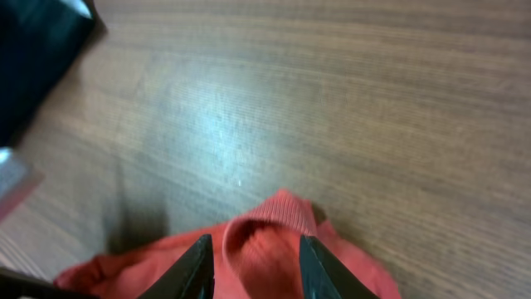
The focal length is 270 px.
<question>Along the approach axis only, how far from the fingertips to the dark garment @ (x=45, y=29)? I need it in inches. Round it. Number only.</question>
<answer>9</answer>
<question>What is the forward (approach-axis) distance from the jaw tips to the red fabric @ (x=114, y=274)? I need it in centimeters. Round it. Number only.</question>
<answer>6</answer>
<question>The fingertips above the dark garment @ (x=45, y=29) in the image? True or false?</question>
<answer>False.</answer>
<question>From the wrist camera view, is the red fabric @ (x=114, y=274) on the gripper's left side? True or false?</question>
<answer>True.</answer>
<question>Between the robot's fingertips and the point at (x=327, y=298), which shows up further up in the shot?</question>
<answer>The robot's fingertips.</answer>
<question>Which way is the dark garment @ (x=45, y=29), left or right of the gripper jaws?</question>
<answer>left</answer>
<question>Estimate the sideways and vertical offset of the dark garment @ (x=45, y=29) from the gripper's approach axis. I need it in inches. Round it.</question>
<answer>left 9 / up 3</answer>
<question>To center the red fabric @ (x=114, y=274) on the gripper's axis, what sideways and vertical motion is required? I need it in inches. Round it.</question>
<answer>left 4 / down 4</answer>
